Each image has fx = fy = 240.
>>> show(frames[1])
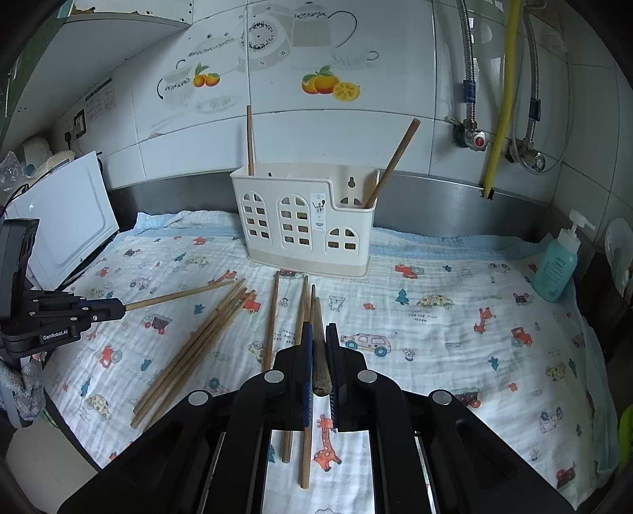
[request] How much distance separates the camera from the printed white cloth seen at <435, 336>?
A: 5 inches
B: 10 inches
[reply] B
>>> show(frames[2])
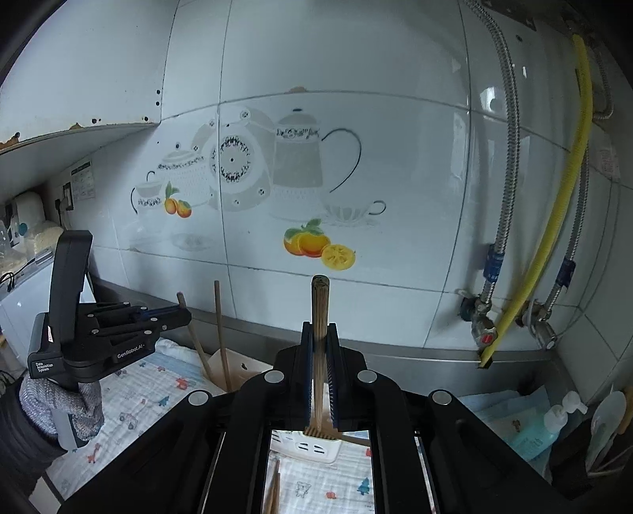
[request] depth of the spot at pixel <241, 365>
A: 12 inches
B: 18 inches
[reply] A
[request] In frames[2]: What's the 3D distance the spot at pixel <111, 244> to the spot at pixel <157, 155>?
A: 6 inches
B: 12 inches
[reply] B
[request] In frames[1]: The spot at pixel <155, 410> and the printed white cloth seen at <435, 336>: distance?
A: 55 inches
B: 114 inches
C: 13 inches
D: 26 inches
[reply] C
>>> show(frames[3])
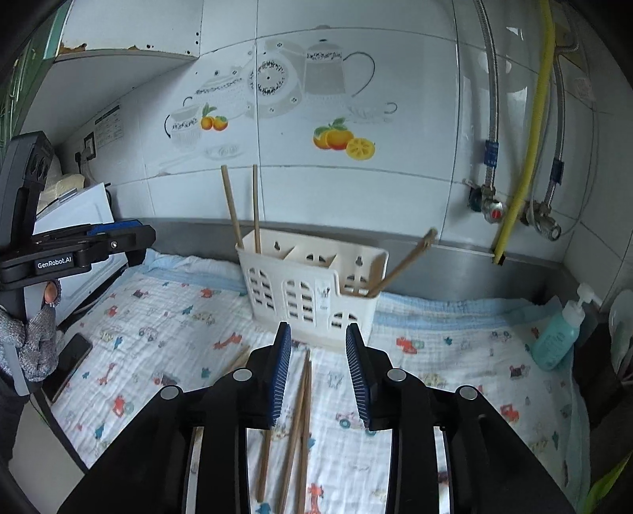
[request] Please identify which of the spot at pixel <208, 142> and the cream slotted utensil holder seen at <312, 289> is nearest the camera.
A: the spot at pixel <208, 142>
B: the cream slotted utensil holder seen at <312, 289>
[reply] B
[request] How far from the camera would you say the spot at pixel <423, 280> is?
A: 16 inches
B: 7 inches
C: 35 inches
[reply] A
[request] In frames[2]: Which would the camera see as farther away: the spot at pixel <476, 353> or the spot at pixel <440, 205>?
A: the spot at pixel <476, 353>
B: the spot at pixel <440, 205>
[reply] A
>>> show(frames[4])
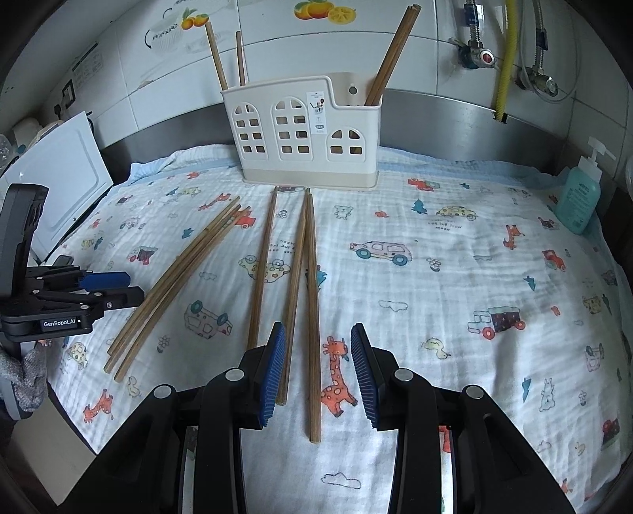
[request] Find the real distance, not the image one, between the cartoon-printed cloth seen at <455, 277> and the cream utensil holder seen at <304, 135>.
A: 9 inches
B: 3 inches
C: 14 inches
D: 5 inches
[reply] A
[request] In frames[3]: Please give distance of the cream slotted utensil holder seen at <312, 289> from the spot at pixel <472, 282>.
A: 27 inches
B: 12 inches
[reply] B
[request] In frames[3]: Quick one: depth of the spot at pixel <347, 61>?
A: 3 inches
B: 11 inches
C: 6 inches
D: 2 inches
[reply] B
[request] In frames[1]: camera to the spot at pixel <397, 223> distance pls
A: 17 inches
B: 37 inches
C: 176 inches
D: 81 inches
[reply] A
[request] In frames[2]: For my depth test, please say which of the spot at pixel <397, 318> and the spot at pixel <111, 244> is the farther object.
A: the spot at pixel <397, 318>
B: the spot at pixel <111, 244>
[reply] B
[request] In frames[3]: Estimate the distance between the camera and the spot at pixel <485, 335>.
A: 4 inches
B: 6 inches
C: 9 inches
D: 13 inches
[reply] D
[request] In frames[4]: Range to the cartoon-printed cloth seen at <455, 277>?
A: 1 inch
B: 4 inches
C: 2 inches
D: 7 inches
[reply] D
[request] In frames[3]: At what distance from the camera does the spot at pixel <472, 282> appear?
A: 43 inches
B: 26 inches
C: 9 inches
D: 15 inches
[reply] D
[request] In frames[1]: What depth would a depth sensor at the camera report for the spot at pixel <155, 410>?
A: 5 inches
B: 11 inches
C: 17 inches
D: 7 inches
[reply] D
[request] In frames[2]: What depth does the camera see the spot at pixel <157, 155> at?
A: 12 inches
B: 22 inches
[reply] A
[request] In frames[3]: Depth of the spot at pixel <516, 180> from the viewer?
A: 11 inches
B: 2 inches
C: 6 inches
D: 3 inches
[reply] A
